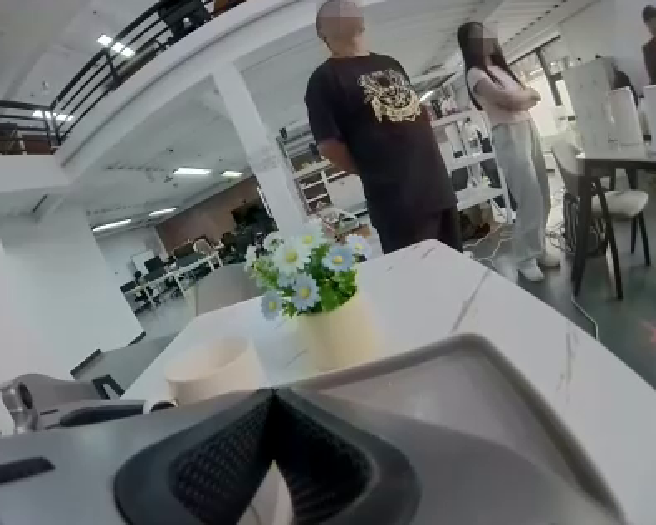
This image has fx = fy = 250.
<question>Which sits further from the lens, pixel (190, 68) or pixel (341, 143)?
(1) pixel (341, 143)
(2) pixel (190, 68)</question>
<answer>2</answer>
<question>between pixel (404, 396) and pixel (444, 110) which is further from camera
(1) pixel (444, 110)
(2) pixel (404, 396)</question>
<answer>1</answer>
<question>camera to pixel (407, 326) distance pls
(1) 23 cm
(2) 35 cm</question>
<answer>2</answer>
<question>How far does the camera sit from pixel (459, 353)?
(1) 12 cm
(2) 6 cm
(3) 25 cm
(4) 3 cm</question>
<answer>3</answer>
